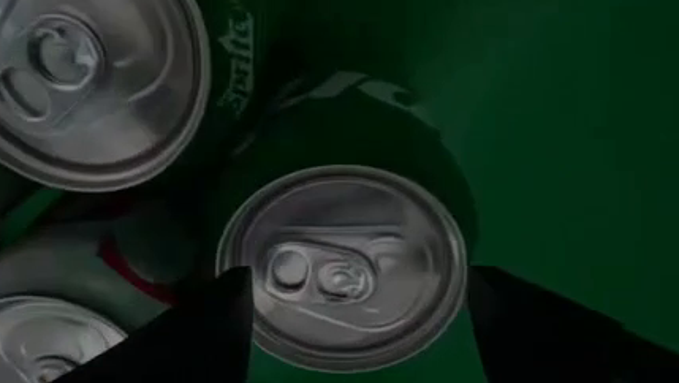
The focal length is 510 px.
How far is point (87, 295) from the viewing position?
0.398 ft

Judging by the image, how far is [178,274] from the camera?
0.446ft

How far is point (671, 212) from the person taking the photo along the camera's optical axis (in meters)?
0.251

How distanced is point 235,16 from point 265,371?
24.3 cm

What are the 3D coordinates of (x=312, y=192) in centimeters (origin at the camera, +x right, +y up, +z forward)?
(-0.6, 0.0, 10.5)

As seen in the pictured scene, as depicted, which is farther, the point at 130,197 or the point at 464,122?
the point at 464,122

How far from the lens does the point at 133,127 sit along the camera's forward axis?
0.319 feet

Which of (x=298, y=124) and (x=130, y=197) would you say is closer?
(x=298, y=124)

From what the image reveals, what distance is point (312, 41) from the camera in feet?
0.702

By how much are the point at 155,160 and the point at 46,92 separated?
2.3 cm

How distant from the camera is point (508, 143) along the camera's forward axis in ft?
0.771

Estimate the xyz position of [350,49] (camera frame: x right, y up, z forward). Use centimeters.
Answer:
(0.4, 5.9, 21.6)

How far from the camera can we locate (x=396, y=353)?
120 mm

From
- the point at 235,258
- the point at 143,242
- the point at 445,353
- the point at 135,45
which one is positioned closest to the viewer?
the point at 135,45

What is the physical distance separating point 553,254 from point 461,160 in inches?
2.83

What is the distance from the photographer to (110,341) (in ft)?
0.403

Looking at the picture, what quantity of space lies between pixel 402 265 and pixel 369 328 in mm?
18

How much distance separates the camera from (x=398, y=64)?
219 millimetres

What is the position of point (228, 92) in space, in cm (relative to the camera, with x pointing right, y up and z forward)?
(-2.3, 2.0, 10.3)

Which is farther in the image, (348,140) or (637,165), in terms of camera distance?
(637,165)

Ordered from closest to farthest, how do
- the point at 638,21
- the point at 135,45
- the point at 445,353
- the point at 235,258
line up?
the point at 135,45 → the point at 235,258 → the point at 638,21 → the point at 445,353

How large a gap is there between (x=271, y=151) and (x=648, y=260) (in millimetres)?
230
